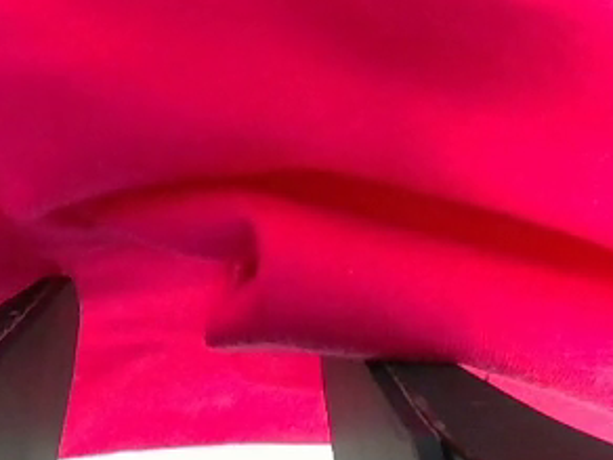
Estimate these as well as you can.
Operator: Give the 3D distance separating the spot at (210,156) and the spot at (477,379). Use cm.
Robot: around 5.7 cm
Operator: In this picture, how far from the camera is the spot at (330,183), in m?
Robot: around 0.136 m
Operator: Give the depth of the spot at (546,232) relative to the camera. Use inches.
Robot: around 5.8 in
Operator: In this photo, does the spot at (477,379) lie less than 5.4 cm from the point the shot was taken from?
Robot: no
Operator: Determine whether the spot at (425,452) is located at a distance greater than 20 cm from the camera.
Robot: no
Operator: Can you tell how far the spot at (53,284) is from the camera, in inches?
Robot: around 5.3 in
